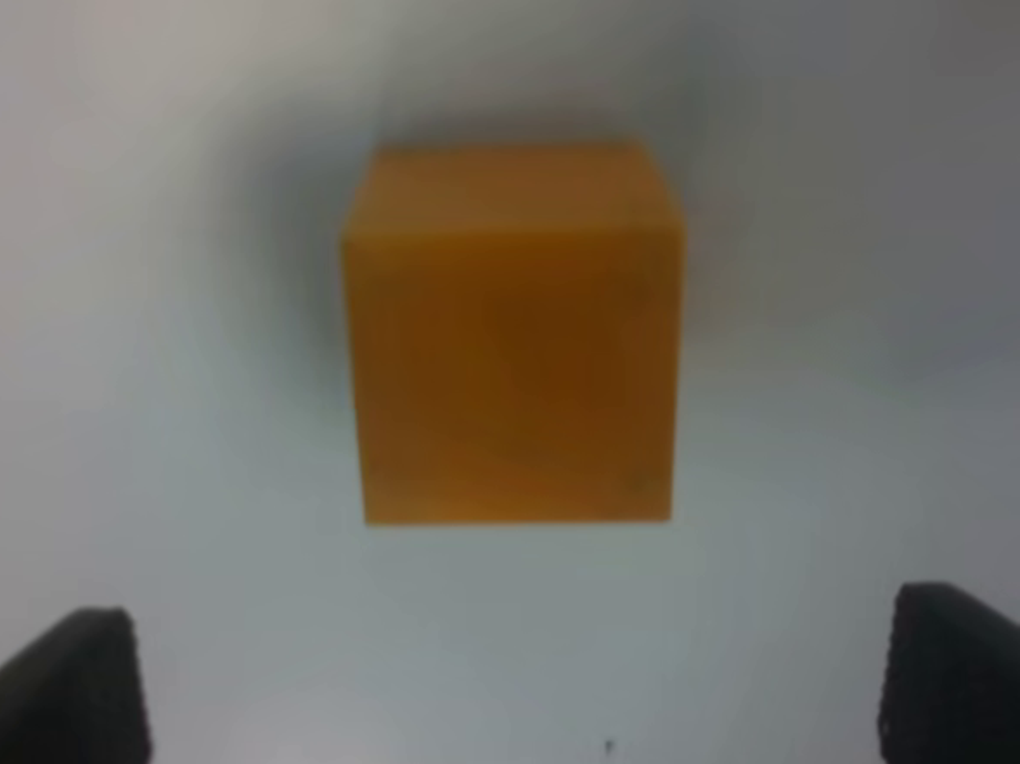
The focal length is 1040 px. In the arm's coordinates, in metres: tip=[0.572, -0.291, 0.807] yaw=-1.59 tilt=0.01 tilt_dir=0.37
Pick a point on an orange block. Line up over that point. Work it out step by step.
Orange block: at (510, 336)
Going straight down, the gripper lands at: (492, 466)
Gap right in the picture ≈ 0.000 m
Gap up in the picture ≈ 0.034 m
Picture right, in the arm's axes = (cos(yaw), sin(yaw)) = (cos(-1.59), sin(-1.59)) = (-0.019, -1.000)
Picture up, in the arm's axes = (-sin(yaw), cos(yaw)) = (1.000, -0.019)
Move = gap right · picture right + gap up · picture up = 0.000 · (-0.019, -1.000) + 0.034 · (1.000, -0.019) = (0.034, -0.001) m
Target = tip + move = (0.572, -0.291) + (0.034, -0.001) = (0.606, -0.292) m
Distance to move = √(0.034² + (-0.001)²) = 0.034 m
Lined up already (within 0.02 m)? 0.034 ≥ 0.02, so no
